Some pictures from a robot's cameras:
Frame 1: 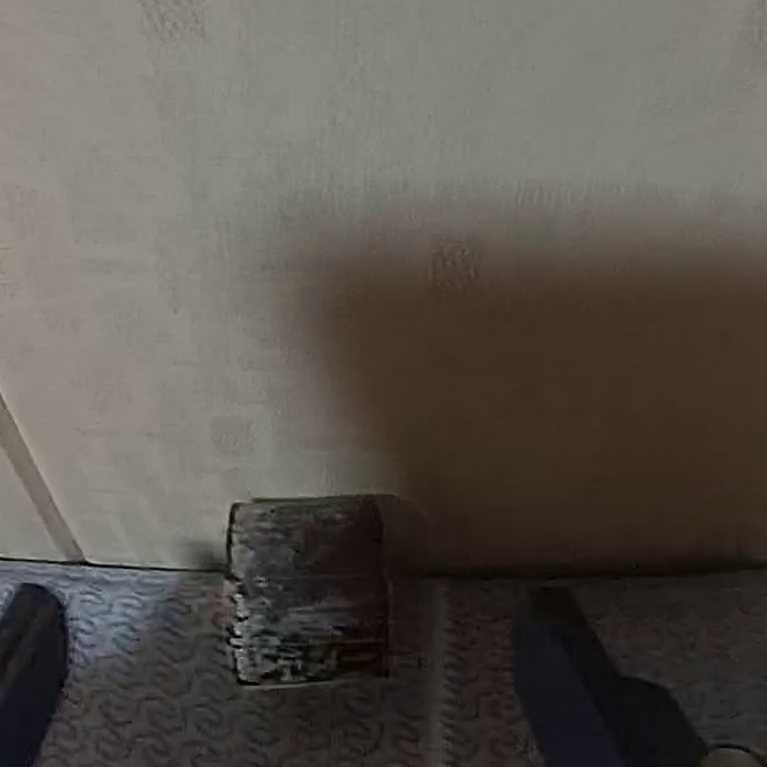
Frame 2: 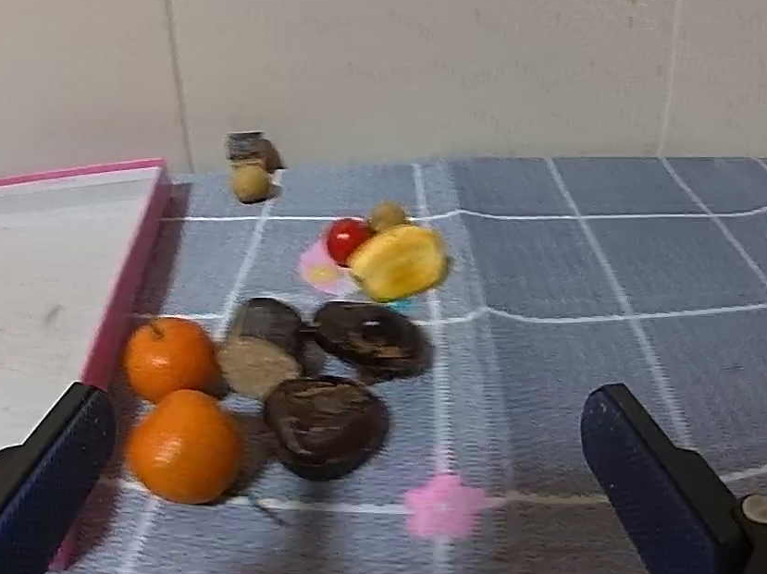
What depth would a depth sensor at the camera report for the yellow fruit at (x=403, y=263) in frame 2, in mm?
291 mm
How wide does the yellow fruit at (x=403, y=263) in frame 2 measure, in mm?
49 mm
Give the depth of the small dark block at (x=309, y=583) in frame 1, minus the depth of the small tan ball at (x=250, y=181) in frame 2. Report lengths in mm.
-264 mm
